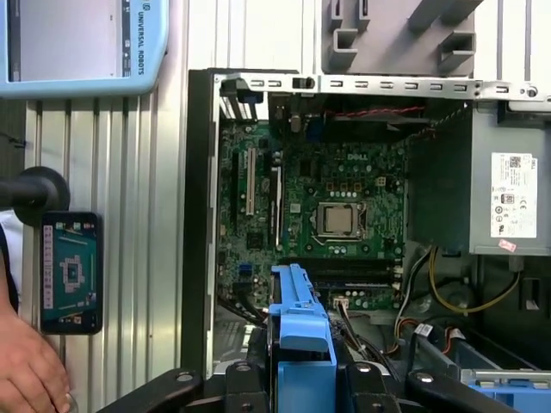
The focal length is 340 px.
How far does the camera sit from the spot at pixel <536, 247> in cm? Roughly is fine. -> 31 cm
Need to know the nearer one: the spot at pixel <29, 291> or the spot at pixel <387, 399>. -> the spot at pixel <387, 399>
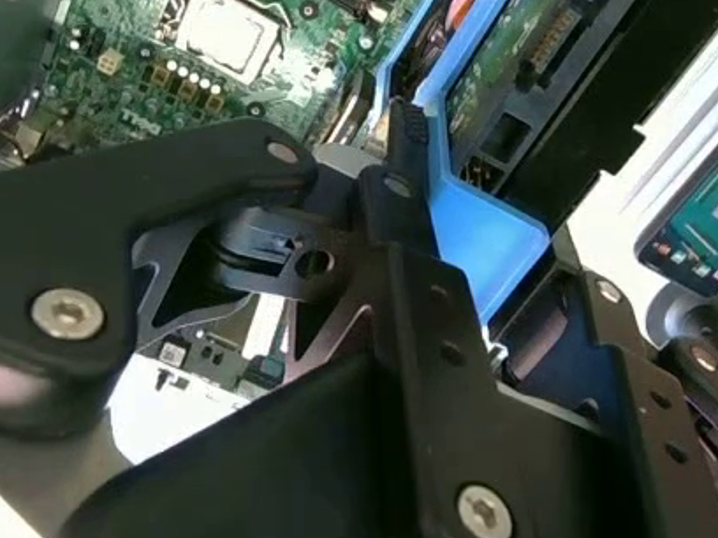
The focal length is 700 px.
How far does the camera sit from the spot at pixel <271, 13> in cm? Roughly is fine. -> 41 cm
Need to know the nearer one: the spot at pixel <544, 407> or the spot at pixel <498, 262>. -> the spot at pixel <544, 407>
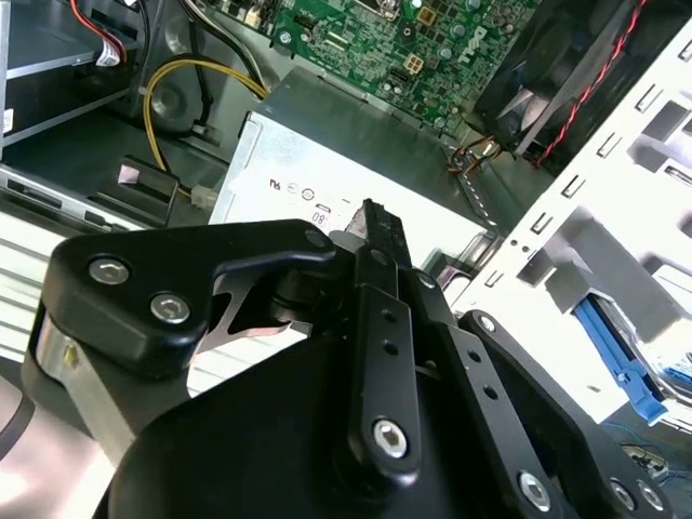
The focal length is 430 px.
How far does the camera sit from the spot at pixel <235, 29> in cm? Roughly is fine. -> 31 cm
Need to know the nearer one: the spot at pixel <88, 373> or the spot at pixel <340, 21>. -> the spot at pixel <88, 373>
